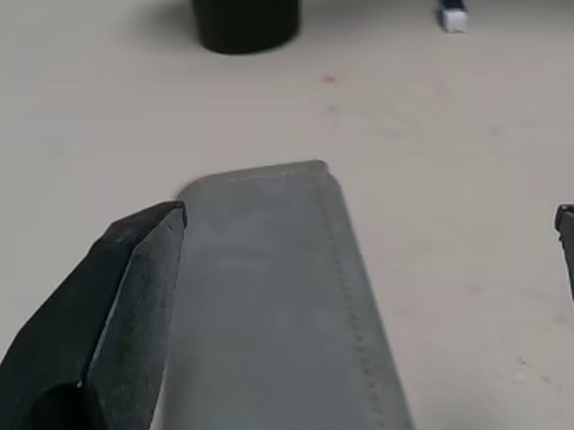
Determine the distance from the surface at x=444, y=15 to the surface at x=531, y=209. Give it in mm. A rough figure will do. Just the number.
163
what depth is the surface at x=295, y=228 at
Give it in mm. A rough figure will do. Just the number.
199
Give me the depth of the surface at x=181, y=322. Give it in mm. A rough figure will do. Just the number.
177
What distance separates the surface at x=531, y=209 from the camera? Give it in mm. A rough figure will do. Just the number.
235
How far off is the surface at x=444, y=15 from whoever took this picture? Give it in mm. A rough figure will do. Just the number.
356
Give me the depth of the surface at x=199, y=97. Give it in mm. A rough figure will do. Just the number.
324
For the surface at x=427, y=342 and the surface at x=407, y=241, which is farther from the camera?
surface at x=407, y=241
